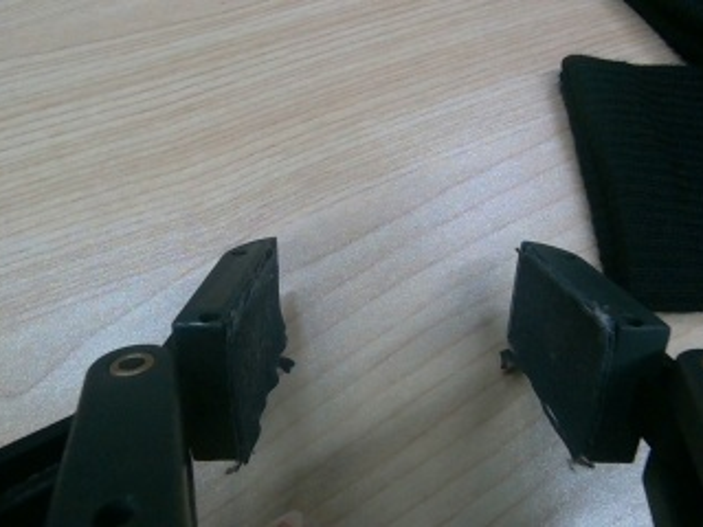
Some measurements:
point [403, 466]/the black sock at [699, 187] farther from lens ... the black sock at [699, 187]
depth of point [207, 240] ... 118 millimetres
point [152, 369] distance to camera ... 65 millimetres
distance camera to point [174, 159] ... 128 millimetres
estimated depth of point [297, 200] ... 123 millimetres
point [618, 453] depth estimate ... 72 millimetres
